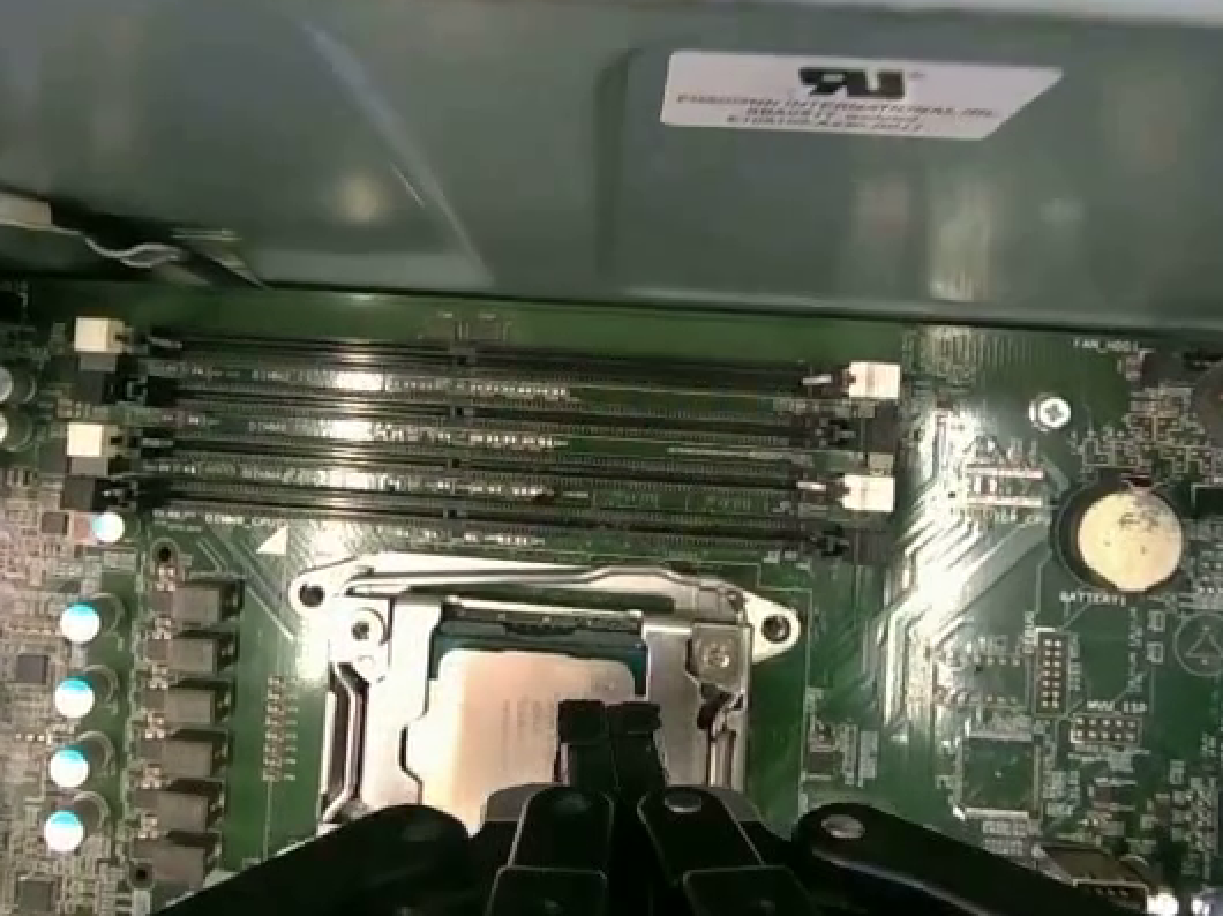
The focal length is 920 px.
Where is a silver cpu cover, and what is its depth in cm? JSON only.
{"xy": [363, 686], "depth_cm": 18.2}
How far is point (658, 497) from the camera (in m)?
0.183
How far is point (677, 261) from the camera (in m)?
0.149
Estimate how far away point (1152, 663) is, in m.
0.179
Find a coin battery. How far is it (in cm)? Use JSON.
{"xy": [1120, 531], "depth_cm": 17.5}
